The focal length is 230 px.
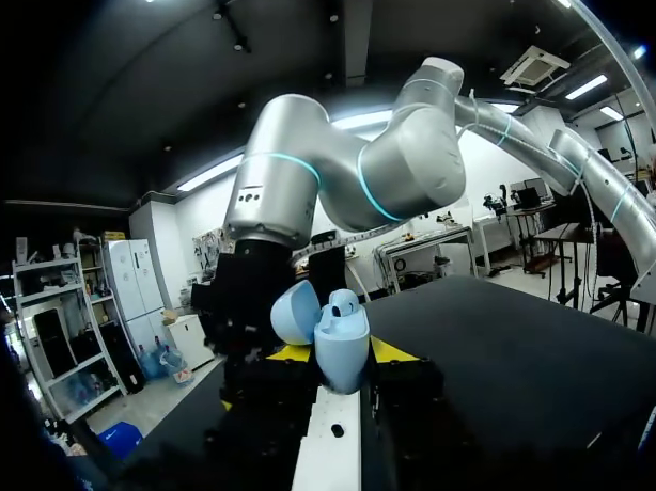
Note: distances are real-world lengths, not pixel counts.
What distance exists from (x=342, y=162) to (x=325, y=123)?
0.064m

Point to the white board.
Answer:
(322, 469)

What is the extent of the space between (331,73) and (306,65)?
39.2 cm

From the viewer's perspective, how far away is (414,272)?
2712mm

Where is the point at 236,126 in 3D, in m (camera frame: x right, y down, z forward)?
(-1.389, -1.774, 2.836)

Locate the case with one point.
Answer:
(338, 343)

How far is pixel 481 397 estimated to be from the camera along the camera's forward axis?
0.153 meters

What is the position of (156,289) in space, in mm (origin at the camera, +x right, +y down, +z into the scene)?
(-2664, 642, 2689)

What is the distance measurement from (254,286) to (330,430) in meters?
0.173

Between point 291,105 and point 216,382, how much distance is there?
0.491 meters

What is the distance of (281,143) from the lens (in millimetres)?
213

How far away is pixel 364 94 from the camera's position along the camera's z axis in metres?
2.648

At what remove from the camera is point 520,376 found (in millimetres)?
146

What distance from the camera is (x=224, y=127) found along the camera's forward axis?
2844 mm

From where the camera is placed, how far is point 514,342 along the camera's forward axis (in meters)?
0.207

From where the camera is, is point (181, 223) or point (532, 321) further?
point (181, 223)

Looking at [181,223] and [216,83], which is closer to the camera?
[216,83]

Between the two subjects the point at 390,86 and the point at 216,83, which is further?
the point at 390,86

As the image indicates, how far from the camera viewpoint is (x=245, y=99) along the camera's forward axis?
8.298 feet
